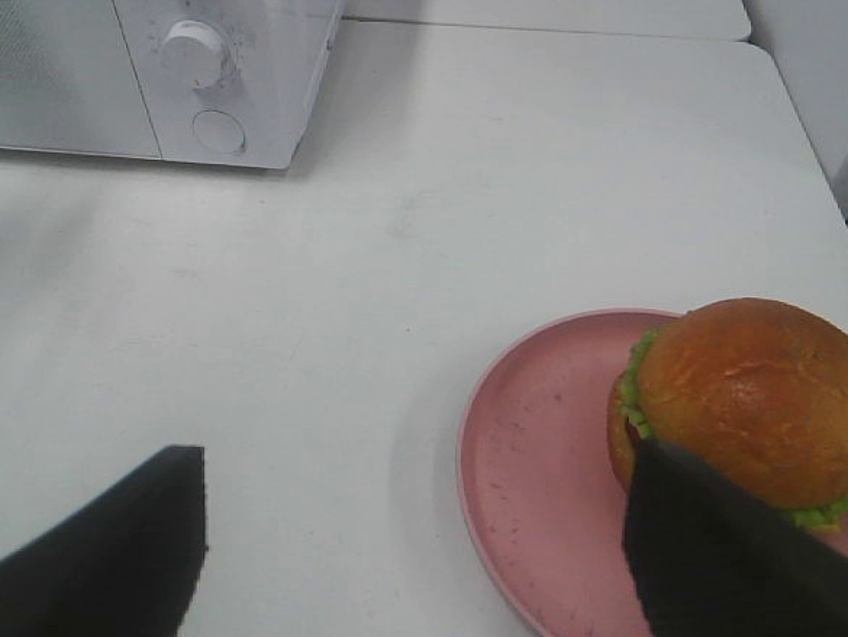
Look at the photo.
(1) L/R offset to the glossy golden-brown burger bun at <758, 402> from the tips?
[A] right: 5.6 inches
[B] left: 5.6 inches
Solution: [A] right: 5.6 inches
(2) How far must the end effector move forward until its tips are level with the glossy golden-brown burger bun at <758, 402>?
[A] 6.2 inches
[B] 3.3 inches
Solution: [A] 6.2 inches
